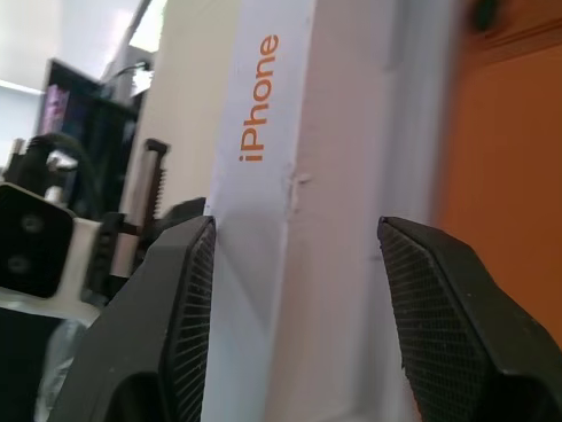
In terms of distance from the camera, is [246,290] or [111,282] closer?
[246,290]

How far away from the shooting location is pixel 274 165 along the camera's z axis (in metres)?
0.104

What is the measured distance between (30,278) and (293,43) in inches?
5.63

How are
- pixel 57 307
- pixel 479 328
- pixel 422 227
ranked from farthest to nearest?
pixel 57 307, pixel 422 227, pixel 479 328

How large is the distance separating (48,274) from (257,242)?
12.7cm

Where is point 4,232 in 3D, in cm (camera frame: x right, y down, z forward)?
(-10.8, 0.8, 17.1)

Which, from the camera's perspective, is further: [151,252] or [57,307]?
[57,307]

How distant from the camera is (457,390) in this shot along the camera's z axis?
66 mm

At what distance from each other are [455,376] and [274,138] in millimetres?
63

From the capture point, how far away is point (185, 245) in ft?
0.259

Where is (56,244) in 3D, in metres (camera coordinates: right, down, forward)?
(-0.096, 0.015, 0.190)

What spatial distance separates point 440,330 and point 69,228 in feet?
0.568

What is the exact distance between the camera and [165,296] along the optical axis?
0.067 metres

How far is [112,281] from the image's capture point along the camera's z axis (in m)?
0.200

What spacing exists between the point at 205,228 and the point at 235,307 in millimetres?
23

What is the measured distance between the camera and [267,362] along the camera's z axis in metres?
0.094

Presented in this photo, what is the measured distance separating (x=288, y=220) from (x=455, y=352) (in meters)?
0.045

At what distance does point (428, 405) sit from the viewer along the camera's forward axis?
7.4 cm

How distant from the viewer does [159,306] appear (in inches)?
2.56

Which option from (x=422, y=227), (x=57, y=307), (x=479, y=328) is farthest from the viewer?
(x=57, y=307)

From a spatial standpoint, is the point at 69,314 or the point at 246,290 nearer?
the point at 246,290

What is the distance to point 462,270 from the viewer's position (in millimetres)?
73

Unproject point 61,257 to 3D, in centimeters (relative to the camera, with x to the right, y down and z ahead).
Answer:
(-9.5, 2.0, 19.1)
